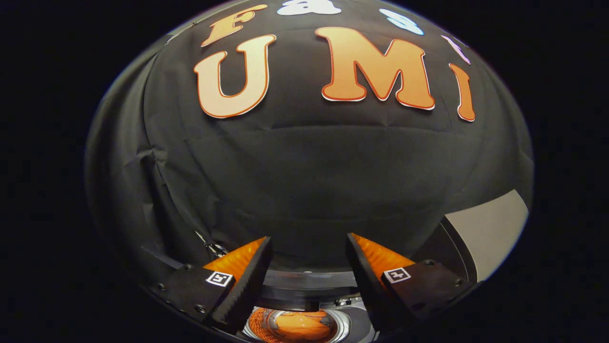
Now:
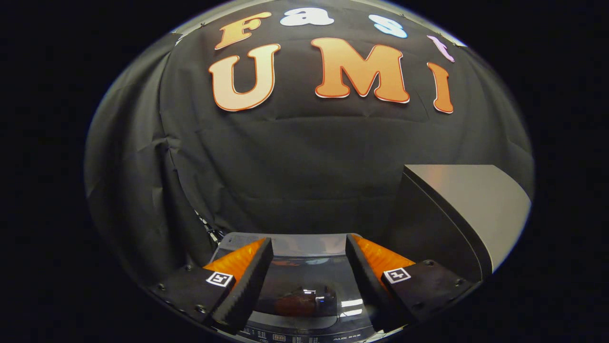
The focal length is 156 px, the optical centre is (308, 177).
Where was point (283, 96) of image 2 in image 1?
[281, 99]
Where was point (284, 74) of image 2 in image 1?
[281, 71]
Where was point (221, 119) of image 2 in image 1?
[209, 127]
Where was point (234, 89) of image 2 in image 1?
[221, 92]
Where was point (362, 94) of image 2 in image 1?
[382, 97]
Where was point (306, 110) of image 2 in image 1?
[310, 117]
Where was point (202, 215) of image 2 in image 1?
[198, 230]
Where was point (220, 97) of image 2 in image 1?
[205, 102]
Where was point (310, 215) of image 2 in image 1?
[314, 234]
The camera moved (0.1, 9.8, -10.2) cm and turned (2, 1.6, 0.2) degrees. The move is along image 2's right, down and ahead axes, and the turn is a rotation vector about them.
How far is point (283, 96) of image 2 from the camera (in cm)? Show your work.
Same point in image 1: (281, 99)
Lens distortion: too large to triangulate
Depth by eye: about 50.9 cm
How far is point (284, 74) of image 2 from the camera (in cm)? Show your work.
Same point in image 1: (281, 71)
Lens distortion: too large to triangulate
Depth by eye: about 47.2 cm
